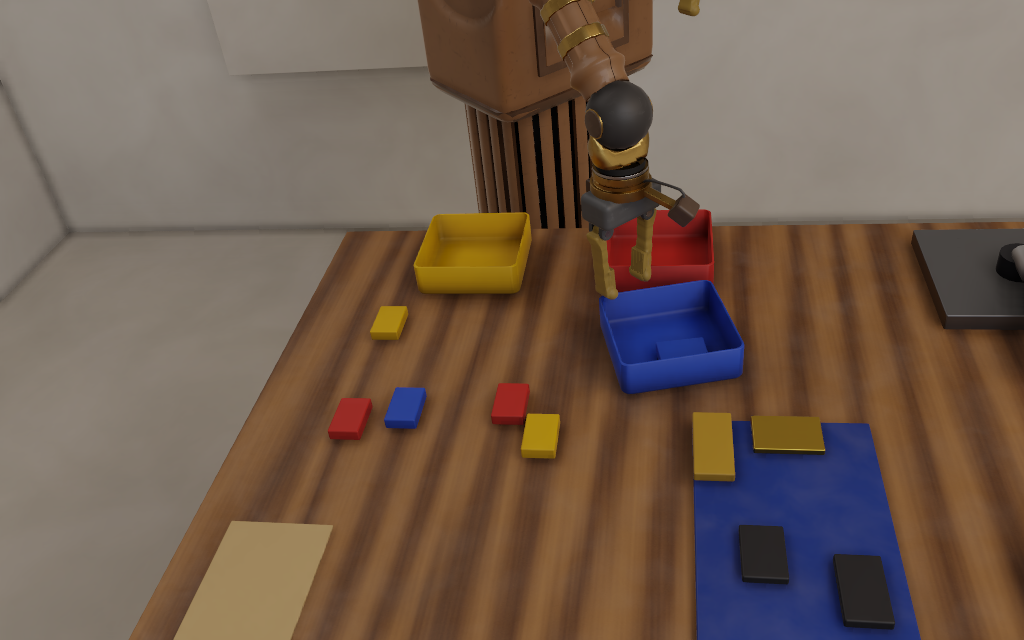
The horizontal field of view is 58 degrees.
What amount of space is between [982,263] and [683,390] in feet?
1.40

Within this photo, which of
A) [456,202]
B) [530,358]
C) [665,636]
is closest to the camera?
[665,636]

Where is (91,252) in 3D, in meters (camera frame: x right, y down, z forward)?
(-1.382, -0.222, 3.020)

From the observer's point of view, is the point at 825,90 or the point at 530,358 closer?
the point at 530,358

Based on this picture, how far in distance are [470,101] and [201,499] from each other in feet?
3.69

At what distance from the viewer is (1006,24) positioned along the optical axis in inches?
91.25

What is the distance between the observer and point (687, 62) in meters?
2.49

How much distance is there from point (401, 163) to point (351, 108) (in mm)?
220

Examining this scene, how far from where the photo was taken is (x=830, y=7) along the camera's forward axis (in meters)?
2.35

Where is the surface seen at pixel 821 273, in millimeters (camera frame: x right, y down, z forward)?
(399, -60, 1184)

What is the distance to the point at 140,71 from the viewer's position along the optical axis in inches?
107.86

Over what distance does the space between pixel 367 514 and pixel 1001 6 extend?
2.17 m

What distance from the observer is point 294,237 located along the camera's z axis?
2.96 metres

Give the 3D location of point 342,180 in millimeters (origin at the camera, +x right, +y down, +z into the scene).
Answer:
(-529, -436, 2870)

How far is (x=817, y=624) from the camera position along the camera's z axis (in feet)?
2.53

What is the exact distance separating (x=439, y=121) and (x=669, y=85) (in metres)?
0.67

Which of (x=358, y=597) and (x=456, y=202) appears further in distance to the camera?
(x=456, y=202)

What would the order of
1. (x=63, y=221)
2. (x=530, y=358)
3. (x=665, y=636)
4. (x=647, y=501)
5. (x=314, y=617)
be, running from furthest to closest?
(x=63, y=221) > (x=530, y=358) > (x=647, y=501) > (x=314, y=617) > (x=665, y=636)

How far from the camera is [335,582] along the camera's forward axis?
0.87 metres

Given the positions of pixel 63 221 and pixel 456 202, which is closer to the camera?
pixel 456 202

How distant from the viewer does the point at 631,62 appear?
156.9 centimetres

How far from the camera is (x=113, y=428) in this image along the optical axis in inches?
90.06

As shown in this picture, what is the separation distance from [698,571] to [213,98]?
238.1 cm
